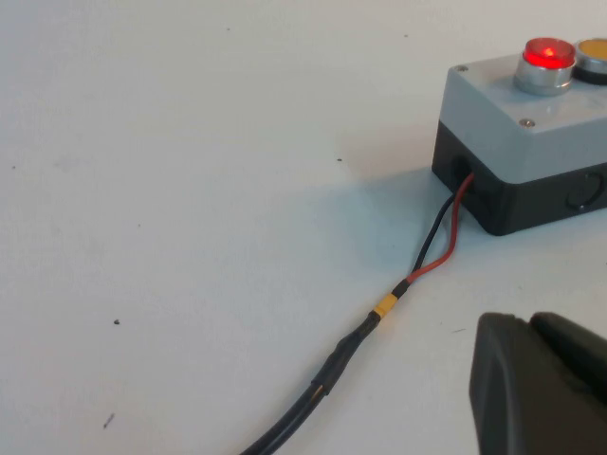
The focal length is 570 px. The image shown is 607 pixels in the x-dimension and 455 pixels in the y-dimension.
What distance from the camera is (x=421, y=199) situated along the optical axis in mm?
339

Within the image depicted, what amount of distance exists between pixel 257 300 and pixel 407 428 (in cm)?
9.5

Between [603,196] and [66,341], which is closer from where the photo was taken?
[66,341]

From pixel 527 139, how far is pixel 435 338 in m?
0.103

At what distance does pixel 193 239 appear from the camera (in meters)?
0.320

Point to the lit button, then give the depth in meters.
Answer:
(550, 54), 0.282 meters

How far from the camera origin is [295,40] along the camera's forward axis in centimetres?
50.7

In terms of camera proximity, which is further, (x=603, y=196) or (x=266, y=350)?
(x=603, y=196)

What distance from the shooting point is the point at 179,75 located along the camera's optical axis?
0.465 meters

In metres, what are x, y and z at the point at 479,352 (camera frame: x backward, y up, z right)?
(-0.113, -0.023, 0.036)

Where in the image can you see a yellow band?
[382, 306]

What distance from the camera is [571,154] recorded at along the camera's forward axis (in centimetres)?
28.6

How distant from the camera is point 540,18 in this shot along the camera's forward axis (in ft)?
1.711

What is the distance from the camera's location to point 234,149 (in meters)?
0.385

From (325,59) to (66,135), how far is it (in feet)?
0.697

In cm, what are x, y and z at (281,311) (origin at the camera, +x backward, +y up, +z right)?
(-28.0, -3.7, -0.8)

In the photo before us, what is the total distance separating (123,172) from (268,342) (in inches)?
6.65

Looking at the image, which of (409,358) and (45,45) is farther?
(45,45)

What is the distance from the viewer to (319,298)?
28.5 centimetres
